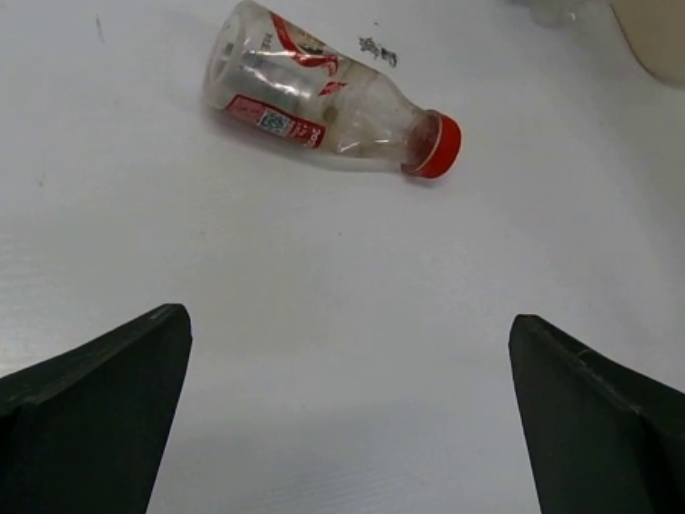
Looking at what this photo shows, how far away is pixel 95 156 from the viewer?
11.84 inches

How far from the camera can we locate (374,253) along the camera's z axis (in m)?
0.354

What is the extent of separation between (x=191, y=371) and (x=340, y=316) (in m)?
0.086

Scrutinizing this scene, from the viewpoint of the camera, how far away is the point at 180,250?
12.04 inches

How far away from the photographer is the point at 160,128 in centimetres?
31.9

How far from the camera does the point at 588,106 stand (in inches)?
18.85

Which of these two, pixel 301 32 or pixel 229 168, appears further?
pixel 229 168

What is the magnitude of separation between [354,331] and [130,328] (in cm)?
21.3

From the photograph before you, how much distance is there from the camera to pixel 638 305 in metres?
0.439

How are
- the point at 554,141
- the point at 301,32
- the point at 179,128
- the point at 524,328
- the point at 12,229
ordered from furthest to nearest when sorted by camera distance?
the point at 554,141 → the point at 179,128 → the point at 301,32 → the point at 12,229 → the point at 524,328

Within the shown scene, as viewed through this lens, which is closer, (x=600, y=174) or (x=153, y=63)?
(x=153, y=63)

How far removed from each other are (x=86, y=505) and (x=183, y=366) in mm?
52

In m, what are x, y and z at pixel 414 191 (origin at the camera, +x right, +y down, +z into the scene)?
(0.046, -0.042, 0.379)

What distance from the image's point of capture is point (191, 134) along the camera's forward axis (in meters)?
0.325

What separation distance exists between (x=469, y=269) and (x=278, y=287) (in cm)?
12.9

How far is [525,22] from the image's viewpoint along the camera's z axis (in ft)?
1.558

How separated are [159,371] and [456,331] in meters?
0.255

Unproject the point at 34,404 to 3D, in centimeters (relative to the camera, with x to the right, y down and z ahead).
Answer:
(-4.4, 2.1, 8.7)

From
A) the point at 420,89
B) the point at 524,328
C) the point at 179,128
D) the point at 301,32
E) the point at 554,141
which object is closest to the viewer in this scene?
the point at 524,328

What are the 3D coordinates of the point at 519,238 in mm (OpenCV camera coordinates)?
(121, -13, 406)

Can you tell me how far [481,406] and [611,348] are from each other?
12.5 cm

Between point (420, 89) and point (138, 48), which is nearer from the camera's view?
point (138, 48)

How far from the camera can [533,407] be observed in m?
0.128
